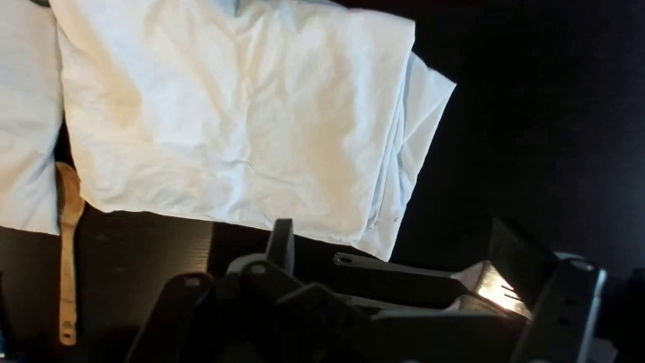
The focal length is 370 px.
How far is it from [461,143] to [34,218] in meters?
0.515

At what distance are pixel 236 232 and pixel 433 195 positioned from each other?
0.251 metres

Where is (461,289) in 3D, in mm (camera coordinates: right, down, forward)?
(194, 150, 524)

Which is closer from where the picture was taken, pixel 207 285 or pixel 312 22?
pixel 207 285

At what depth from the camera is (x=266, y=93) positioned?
1.206 ft

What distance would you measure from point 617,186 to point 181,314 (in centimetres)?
49.7

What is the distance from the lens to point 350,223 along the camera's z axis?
0.434 metres

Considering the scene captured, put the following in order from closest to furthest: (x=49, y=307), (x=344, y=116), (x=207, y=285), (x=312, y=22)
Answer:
(x=207, y=285), (x=312, y=22), (x=344, y=116), (x=49, y=307)

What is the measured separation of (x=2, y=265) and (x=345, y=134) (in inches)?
19.90

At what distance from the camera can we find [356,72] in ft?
1.162

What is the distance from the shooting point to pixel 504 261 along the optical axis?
14.8 cm

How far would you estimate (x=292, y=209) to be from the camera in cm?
43.2

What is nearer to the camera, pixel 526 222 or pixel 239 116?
pixel 239 116

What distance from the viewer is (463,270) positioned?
19.66 inches

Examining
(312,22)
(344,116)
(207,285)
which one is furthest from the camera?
(344,116)

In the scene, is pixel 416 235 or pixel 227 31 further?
pixel 416 235

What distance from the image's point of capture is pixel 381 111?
37.3 cm

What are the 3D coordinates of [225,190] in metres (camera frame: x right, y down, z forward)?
(-0.110, 0.008, 0.412)

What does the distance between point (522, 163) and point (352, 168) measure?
193mm

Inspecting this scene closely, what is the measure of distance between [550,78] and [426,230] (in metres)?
0.214

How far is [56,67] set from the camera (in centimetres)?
36.9

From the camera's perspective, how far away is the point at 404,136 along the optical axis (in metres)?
0.403

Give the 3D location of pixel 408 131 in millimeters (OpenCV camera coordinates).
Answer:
(91, -56, 401)
